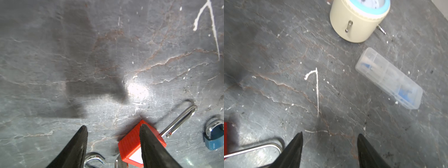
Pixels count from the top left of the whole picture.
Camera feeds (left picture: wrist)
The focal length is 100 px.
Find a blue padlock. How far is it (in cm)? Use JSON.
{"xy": [215, 138], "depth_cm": 16.3}
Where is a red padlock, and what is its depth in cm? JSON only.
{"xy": [130, 141], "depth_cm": 12.1}
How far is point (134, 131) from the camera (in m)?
0.12
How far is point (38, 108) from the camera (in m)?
0.09
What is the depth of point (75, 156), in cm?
6.8
